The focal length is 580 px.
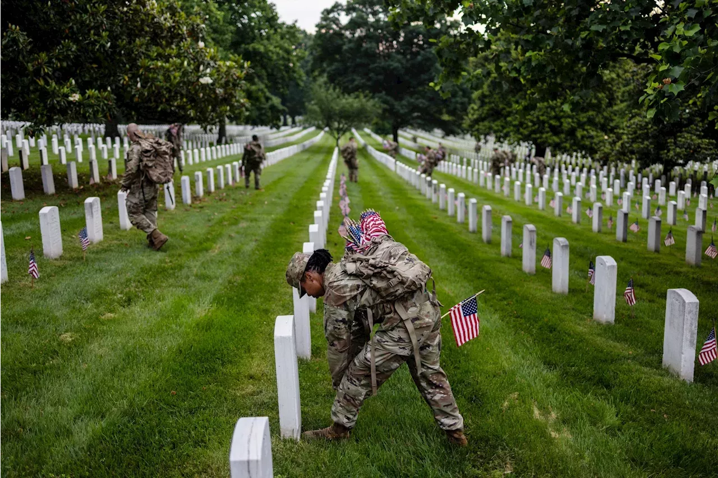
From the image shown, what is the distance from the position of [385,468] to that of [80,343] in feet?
12.0

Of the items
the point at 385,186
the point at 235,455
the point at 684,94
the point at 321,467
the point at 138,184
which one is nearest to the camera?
the point at 235,455

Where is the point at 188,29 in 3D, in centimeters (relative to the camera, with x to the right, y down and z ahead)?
(-518, -639, 1769)

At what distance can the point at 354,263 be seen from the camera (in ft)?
13.3

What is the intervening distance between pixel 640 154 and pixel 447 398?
24122 mm

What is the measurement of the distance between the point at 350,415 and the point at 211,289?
4.48 metres

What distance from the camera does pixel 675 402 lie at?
16.9ft

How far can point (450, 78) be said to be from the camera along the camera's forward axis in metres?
11.1

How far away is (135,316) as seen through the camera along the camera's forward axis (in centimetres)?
694

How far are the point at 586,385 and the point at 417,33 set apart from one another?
4941cm

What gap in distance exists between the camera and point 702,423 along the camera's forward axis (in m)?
4.80

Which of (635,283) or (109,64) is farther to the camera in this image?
(109,64)

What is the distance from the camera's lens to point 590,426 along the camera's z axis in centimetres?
474

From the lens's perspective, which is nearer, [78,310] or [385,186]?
[78,310]

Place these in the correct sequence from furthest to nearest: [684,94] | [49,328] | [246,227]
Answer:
[246,227] → [684,94] → [49,328]

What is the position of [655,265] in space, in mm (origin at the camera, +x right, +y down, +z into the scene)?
(5397, 490, 10578)

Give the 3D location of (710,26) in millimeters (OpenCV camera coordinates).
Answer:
(4241, -2565, 7012)

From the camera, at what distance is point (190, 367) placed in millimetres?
5625

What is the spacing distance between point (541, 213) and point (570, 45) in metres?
9.46

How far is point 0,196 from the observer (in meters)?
13.7

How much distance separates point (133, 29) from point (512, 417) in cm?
1517

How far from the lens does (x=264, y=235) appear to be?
12414mm

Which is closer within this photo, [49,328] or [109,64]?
[49,328]
